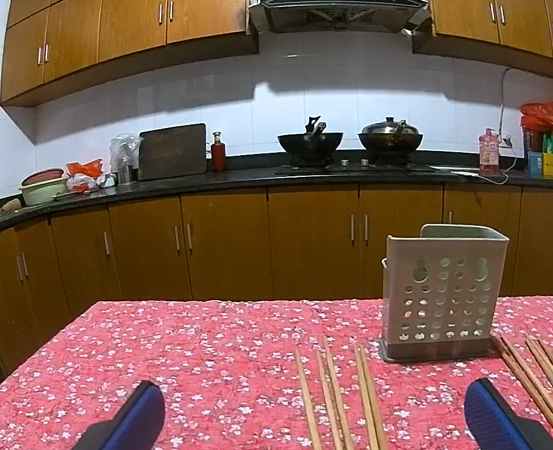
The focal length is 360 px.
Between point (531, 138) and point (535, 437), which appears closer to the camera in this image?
point (535, 437)

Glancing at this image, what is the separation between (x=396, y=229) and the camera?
151.7cm

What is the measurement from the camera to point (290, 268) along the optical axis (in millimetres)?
1585

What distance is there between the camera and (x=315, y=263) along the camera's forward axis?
1.575 m

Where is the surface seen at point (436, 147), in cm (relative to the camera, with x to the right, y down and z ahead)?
(92.8, -48.7, 197.9)

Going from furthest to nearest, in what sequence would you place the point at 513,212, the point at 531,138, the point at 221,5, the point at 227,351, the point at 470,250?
the point at 531,138 > the point at 221,5 > the point at 513,212 > the point at 227,351 > the point at 470,250

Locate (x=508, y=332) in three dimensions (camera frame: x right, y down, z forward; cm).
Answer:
(31.3, 13.7, 40.0)

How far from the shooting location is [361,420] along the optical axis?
0.283 metres

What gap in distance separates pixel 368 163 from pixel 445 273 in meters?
1.509

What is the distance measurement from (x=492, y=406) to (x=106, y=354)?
18.29 inches

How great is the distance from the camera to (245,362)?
0.397 m

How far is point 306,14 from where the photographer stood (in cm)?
165.6

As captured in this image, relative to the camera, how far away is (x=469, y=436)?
0.237 m

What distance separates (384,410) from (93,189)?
2.112 metres

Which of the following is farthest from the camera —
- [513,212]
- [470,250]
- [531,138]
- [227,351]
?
[531,138]

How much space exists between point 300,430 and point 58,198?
2068 mm

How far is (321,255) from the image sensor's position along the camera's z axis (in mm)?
1564

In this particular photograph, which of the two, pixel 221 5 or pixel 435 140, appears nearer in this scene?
pixel 221 5

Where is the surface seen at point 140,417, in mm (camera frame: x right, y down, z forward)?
(-41, 53, 89)

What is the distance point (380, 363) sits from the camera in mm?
374

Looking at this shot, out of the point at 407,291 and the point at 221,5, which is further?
the point at 221,5

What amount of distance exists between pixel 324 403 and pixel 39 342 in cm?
168.3

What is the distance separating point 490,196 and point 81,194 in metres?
2.081
